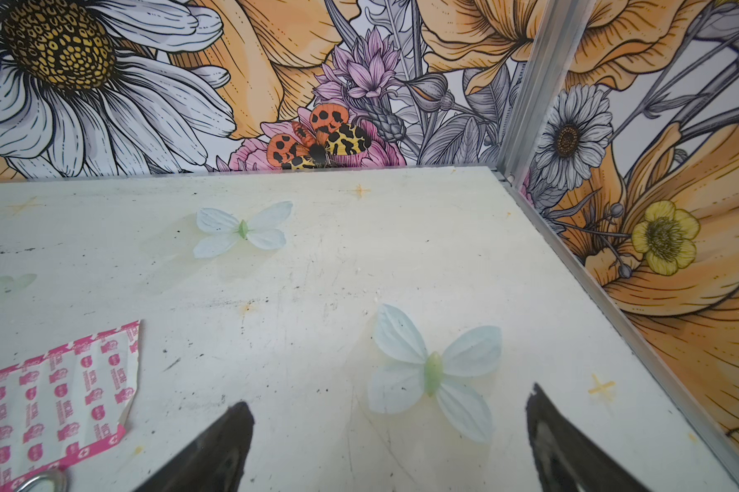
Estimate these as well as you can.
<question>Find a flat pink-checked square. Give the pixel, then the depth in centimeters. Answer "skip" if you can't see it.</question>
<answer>(64, 382), 18.5 cm</answer>
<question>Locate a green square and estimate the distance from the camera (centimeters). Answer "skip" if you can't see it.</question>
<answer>skip</answer>
